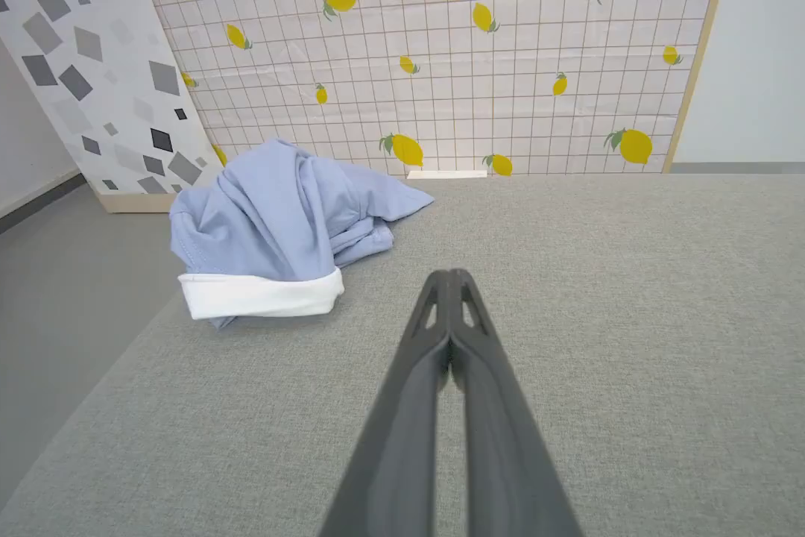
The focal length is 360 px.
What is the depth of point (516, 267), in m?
0.317
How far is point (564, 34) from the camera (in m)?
0.785
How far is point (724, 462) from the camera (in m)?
0.189
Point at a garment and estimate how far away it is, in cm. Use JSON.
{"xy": [295, 209], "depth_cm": 28.5}
